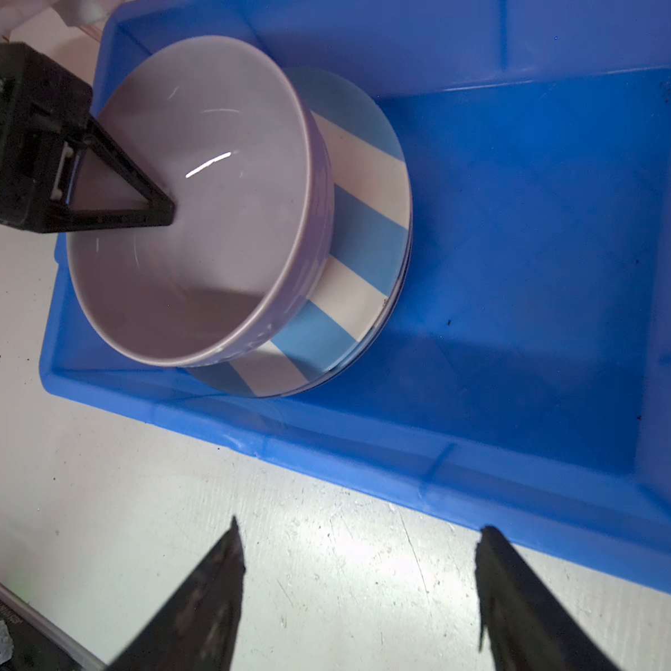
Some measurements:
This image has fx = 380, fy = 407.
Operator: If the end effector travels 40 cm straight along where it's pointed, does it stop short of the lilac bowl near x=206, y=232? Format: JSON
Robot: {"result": false}
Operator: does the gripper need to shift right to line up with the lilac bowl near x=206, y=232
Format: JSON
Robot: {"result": false}
